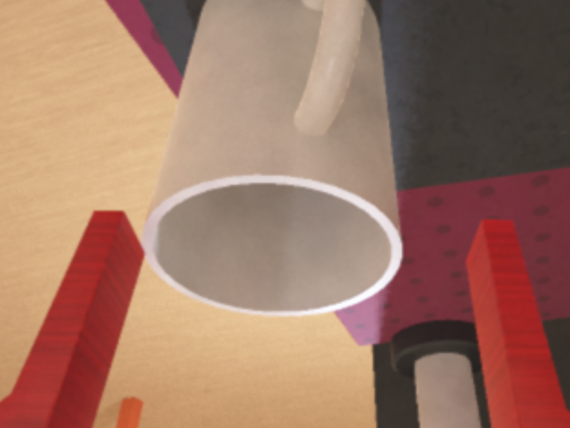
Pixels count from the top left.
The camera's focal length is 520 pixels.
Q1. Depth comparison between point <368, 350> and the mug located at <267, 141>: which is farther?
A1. Point <368, 350> is the more distant one.

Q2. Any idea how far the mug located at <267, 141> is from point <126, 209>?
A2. The distance is about 59.1 inches.

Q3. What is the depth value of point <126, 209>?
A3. Maybe 61.9 inches.

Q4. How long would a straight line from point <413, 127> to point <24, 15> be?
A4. The distance is about 41.4 inches.

